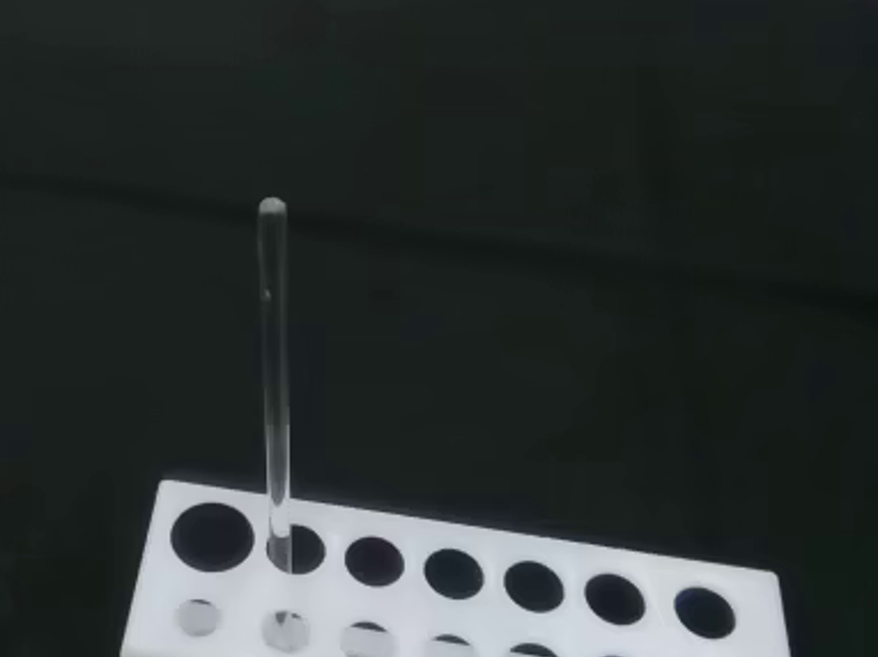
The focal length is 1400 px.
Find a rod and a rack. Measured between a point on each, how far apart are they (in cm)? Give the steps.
Rod: pixel (272, 370), depth ≈ 45.6 cm
Rack: pixel (451, 612), depth ≈ 49.0 cm
Gap across the image ≈ 10.9 cm
Depth gap = 49.0 − 45.6 = 3.4 cm
Distance = √(gap across the image² + depth gap²) = √(10.9² + 3.4²) = 11.4 cm
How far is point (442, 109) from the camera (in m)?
0.833
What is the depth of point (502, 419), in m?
0.663
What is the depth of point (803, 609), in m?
0.597
